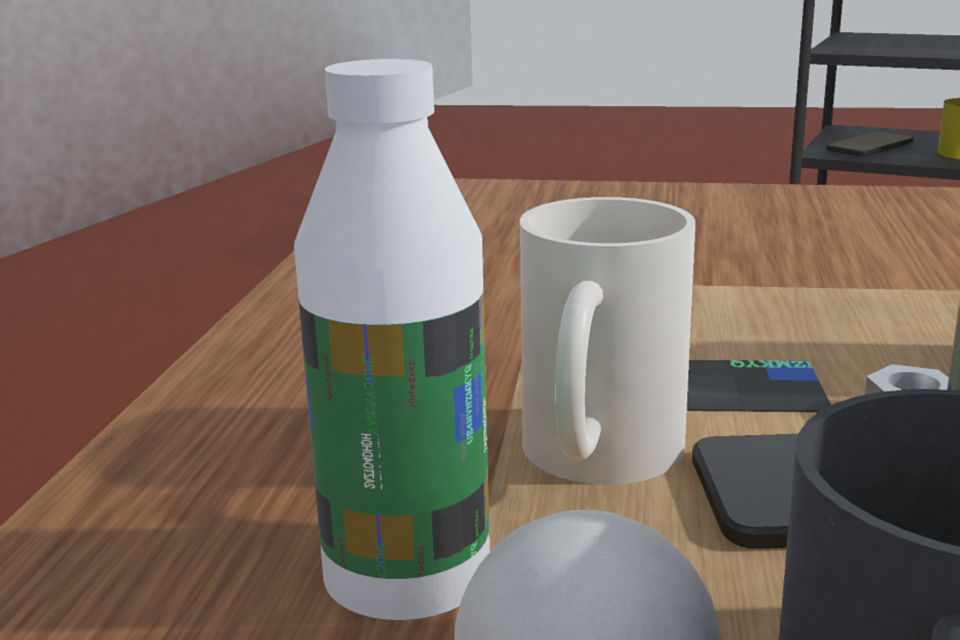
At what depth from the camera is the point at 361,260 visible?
1.003 feet

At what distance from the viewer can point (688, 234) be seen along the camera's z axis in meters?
0.402

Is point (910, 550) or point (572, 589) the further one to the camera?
point (572, 589)

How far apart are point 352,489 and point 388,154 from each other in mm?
101

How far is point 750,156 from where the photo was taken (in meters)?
3.806

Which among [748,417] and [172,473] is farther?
[748,417]

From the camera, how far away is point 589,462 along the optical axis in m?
0.420

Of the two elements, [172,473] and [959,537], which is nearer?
[959,537]

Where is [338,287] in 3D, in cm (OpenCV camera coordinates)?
(-3.9, -0.9, 31.0)

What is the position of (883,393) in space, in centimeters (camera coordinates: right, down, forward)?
(10.0, 1.8, 27.6)

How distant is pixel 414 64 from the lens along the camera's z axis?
1.034 feet

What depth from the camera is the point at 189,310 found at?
252.8 centimetres

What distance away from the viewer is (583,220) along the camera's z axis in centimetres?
44.8

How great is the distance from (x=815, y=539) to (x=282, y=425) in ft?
0.937

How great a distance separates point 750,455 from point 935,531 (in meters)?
0.136

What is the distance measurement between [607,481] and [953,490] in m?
0.157

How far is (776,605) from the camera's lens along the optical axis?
13.74 inches
